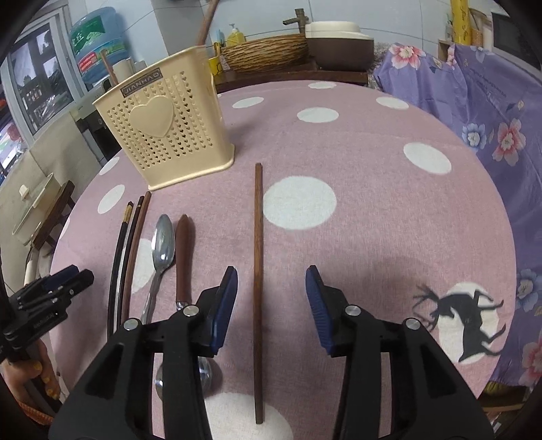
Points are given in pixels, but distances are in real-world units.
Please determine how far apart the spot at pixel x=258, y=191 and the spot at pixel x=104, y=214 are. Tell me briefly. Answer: Looks like 0.263 metres.
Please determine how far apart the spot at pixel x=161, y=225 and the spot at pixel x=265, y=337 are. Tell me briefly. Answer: Looks like 0.136 metres.
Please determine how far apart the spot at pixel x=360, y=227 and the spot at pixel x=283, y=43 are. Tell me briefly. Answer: Looks like 0.750 metres.
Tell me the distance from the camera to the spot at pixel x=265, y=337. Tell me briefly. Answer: The camera is 0.124 metres from the spot at pixel x=265, y=337.
